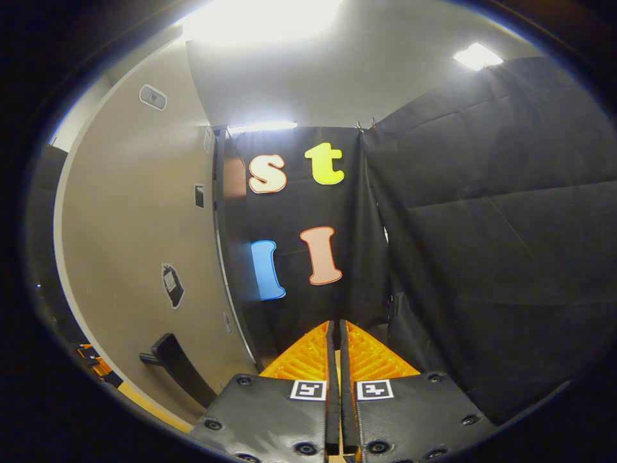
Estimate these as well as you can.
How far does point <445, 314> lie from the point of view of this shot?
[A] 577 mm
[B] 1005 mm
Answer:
[A] 577 mm
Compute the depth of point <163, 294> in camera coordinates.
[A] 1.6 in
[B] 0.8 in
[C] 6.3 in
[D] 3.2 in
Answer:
[C] 6.3 in
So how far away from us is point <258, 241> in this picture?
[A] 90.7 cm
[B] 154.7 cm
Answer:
[A] 90.7 cm
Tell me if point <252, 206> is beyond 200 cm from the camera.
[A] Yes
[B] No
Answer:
[B] No
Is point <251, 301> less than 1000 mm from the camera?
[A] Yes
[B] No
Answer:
[A] Yes
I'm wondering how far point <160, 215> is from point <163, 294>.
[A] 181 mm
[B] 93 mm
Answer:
[B] 93 mm
